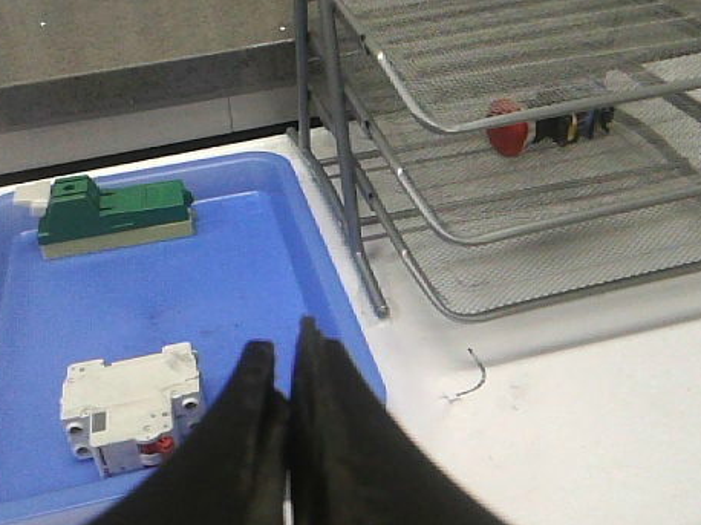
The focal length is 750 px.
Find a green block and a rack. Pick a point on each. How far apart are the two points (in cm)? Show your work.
Green block: pixel (89, 218), depth ~ 58.4 cm
Rack: pixel (551, 3), depth ~ 55.0 cm
Difference across the image ~ 38.0 cm
Depth difference = 58.4 - 55.0 = 3.4 cm
Total distance = sqrt(difference across the image**2 + depth difference**2) = sqrt(38.0**2 + 3.4**2) = 38.2 cm
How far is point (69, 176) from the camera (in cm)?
60.2
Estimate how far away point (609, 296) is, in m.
0.51
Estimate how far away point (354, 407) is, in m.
0.09
